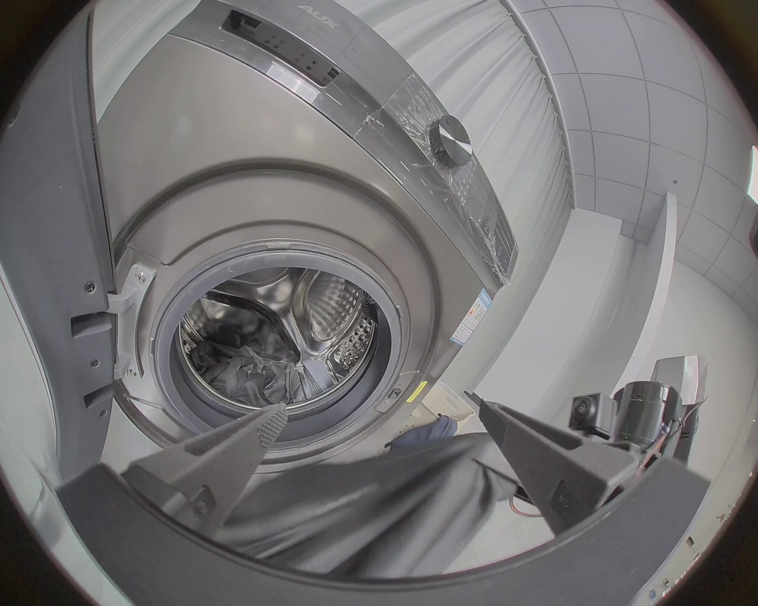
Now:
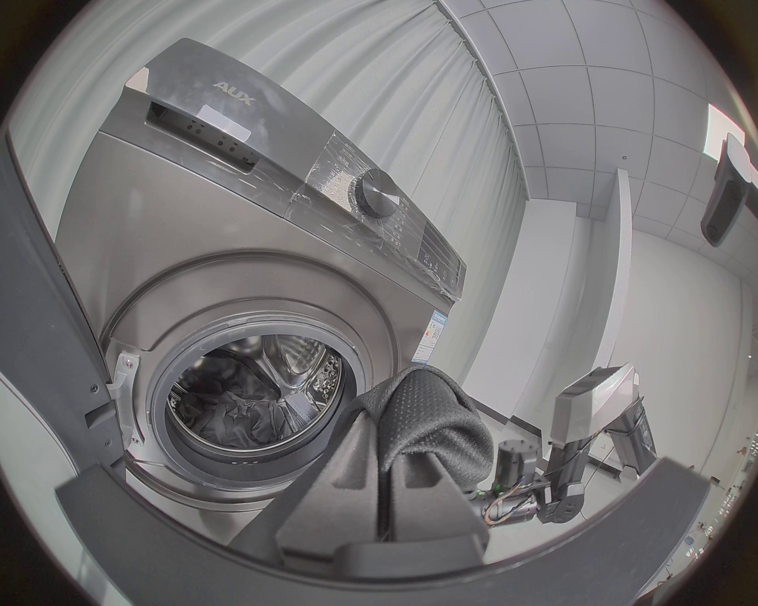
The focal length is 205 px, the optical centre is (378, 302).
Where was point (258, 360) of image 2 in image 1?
[284, 318]
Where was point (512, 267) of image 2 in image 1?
[548, 275]
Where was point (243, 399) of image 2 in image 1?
[260, 356]
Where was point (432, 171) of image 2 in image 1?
[483, 159]
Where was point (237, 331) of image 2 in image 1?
[276, 256]
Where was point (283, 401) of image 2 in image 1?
[301, 366]
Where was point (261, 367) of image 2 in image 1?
[285, 327]
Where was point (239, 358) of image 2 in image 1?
[264, 313]
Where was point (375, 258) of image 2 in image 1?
[438, 210]
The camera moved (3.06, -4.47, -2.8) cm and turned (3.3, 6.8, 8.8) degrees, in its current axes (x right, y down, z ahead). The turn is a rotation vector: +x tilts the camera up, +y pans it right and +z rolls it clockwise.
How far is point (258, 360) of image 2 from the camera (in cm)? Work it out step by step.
Same point in image 1: (284, 318)
Lens distortion: too large to triangulate
Depth ≈ 48.0 cm
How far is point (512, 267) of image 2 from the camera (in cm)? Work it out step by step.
Same point in image 1: (548, 275)
Lens distortion: too large to triangulate
Depth ≈ 233.2 cm
